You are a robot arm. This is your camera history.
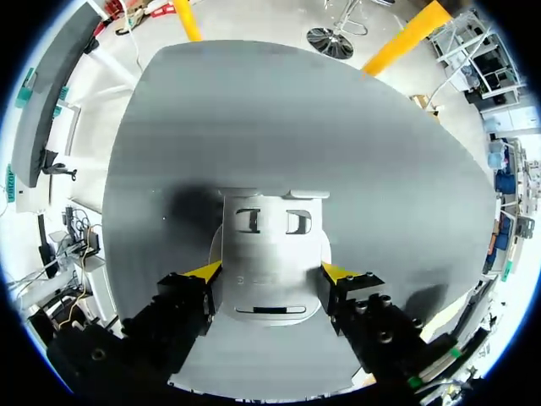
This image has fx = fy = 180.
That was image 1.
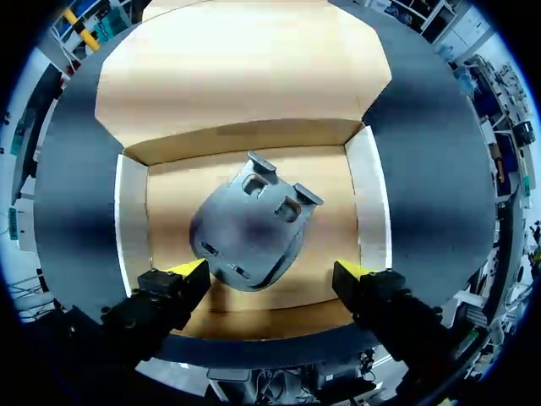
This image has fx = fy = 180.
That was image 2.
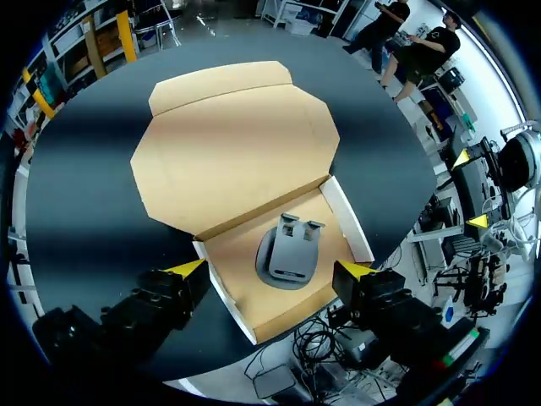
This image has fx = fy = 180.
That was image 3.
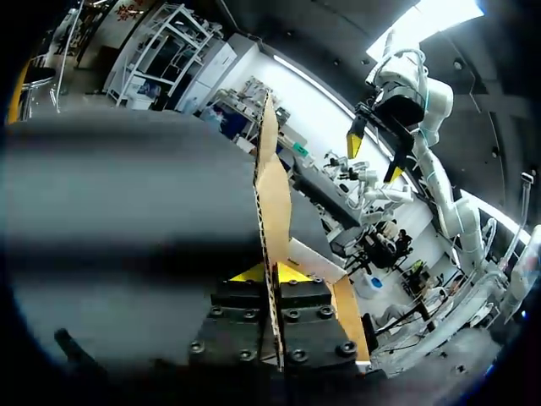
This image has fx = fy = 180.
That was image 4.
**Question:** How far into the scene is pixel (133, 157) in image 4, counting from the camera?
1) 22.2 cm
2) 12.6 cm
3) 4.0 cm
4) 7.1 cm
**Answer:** 1

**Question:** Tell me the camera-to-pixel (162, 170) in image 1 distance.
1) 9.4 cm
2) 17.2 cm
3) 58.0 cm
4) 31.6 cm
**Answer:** 2

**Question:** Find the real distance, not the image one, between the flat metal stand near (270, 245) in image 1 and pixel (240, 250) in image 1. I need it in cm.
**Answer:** 1.7 cm

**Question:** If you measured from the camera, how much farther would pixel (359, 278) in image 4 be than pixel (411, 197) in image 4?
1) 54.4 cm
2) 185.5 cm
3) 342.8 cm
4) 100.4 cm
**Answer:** 4

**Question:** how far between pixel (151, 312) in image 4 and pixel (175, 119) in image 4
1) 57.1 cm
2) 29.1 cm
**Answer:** 1

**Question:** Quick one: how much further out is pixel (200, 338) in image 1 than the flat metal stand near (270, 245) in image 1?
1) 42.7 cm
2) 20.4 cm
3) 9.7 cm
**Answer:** 3

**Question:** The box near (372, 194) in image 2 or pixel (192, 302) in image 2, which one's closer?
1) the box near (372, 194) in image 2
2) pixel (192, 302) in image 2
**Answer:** 2

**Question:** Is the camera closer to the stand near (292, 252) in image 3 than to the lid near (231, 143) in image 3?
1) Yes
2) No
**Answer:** 2

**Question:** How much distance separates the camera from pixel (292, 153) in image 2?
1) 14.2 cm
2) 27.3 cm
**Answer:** 1

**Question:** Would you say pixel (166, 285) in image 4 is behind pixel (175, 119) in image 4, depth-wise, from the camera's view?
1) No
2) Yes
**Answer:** 1

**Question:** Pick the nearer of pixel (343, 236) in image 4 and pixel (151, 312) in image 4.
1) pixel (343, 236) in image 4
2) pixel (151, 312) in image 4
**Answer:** 2

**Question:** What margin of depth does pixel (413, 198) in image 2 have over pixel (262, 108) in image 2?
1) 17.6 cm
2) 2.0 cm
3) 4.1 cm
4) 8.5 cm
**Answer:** 3

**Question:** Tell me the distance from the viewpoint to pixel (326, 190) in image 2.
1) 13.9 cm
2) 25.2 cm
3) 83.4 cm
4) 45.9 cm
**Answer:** 1

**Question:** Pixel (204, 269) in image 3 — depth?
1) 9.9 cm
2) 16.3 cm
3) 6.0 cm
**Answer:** 1

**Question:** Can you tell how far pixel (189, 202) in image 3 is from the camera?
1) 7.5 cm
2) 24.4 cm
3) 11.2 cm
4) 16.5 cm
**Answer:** 4

